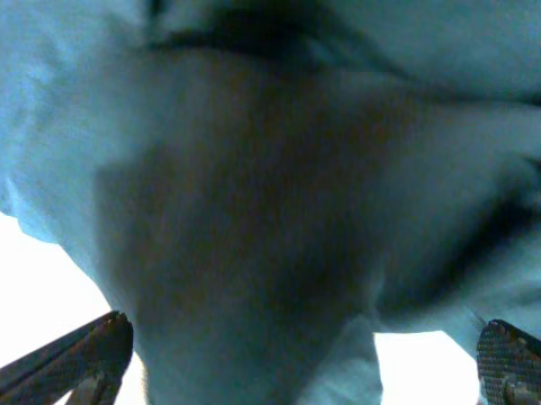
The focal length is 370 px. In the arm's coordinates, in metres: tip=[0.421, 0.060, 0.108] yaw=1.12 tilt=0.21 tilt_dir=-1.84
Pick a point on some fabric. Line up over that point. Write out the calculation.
Fabric: pixel (267, 195)
Where the gripper would land: (349, 174)
Offset right in the image ~ -0.041 m
Offset up in the image ~ -0.013 m
Image right, in the arm's axes = (cos(yaw), sin(yaw)) = (cos(1.12), sin(1.12)) = (0.436, 0.900)
Image up, in the arm's axes = (-sin(yaw), cos(yaw)) = (-0.900, 0.436)
Move = offset right * image right + offset up * image up = -0.041 * (0.436, 0.900) + (-0.013) * (-0.900, 0.436) = (-0.006, -0.043) m
Goal = tip + move = (0.421, 0.060) + (-0.006, -0.043) = (0.415, 0.017) m
Distance to move = sqrt((-0.006)**2 + (-0.043)**2) = 0.043 m
Lined up before the move (within 0.02 m)? 0.043 >= 0.02, so no
